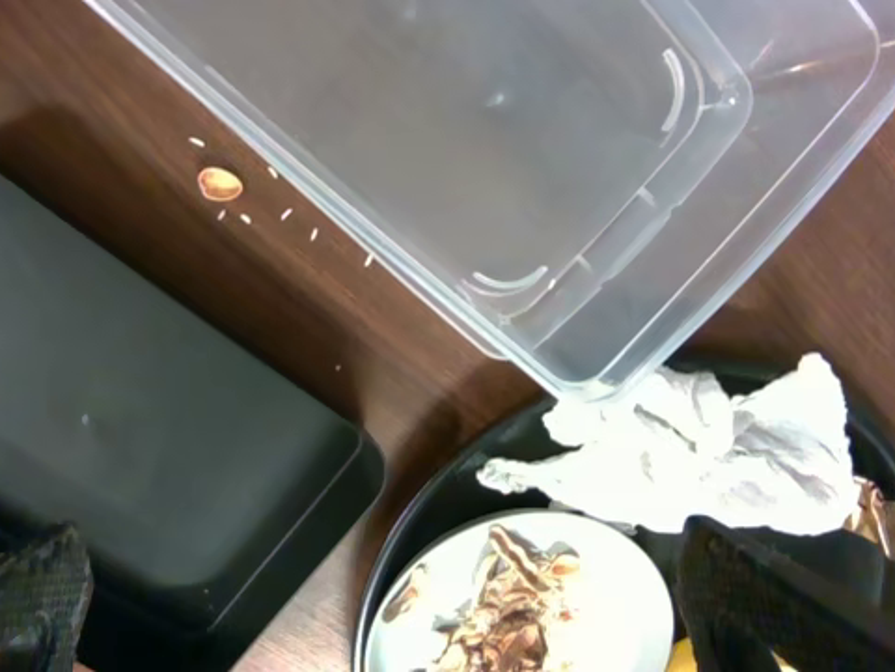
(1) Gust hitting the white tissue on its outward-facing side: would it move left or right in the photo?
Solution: left
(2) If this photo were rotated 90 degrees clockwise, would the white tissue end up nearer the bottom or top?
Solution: bottom
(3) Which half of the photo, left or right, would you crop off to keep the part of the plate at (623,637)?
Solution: left
